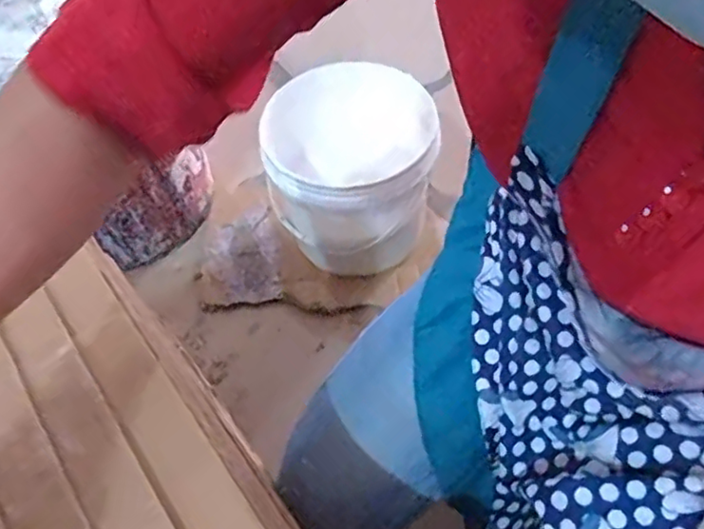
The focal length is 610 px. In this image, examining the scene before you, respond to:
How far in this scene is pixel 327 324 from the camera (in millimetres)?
795

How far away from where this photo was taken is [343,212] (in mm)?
708

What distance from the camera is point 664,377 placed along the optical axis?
0.31m

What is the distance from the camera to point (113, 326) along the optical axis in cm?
42.9

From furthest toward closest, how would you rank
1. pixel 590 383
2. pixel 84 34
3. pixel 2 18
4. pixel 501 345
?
pixel 2 18
pixel 501 345
pixel 590 383
pixel 84 34

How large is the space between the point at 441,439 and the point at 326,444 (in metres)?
0.10

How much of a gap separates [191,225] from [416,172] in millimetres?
359

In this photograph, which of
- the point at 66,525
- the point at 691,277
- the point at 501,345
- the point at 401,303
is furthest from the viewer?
the point at 401,303

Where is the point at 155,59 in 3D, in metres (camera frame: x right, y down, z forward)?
(-0.097, -0.101, 0.304)

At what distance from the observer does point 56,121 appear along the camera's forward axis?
30.9 centimetres

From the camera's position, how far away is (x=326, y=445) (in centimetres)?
52.6

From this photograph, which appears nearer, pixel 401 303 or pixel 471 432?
pixel 471 432

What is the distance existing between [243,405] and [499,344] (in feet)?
1.21

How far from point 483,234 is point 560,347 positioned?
12.4cm

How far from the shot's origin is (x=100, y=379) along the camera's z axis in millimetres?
396

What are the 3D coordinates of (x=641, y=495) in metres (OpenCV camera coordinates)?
(0.190, 0.151, 0.401)

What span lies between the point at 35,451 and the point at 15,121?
0.622ft

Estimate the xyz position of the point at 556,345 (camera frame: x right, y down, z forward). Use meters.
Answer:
(0.153, 0.061, 0.458)

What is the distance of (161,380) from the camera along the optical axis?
1.341ft

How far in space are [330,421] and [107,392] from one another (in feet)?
0.67

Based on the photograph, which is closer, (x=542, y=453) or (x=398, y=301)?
(x=542, y=453)

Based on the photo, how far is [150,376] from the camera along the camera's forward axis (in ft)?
1.34
